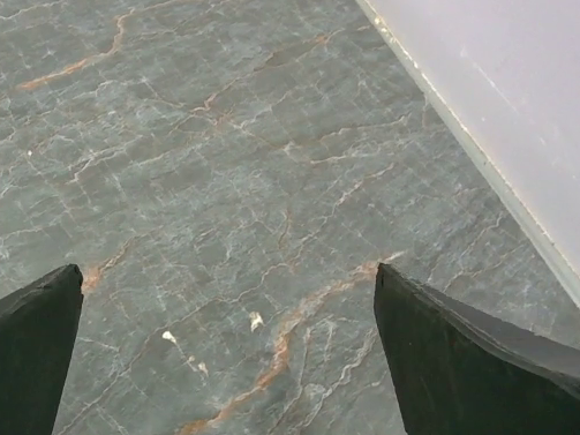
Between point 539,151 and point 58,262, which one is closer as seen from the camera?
point 58,262

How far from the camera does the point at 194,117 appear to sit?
348 mm

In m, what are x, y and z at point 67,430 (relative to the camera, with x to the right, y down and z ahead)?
(-0.106, 0.102, 0.225)

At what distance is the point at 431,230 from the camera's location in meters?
0.326

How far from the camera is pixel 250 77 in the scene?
379 millimetres

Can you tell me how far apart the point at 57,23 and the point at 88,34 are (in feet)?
0.094

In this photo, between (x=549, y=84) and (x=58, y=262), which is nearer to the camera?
(x=58, y=262)

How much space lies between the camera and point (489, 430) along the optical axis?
0.088 metres

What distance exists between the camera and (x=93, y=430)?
22.7 cm

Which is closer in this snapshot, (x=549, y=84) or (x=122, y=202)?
(x=122, y=202)

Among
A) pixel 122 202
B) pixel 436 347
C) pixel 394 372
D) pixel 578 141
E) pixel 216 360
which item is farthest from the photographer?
pixel 578 141

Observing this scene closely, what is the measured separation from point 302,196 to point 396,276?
19.1 cm

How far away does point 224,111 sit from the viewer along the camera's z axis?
355mm

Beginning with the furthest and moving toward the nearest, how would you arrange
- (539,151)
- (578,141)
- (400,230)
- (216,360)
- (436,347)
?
(539,151), (578,141), (400,230), (216,360), (436,347)

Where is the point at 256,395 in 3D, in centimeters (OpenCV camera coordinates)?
(-1.8, 9.0, 25.0)

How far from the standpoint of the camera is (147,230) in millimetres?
292

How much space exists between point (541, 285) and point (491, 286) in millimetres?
32

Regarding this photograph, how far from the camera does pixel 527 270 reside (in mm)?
320

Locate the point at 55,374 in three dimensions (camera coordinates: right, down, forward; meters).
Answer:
(-0.060, 0.041, 0.122)

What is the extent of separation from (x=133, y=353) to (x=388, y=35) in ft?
1.088

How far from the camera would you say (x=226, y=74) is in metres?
0.377

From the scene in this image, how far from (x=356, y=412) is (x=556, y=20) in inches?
10.92

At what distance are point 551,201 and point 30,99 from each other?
375mm
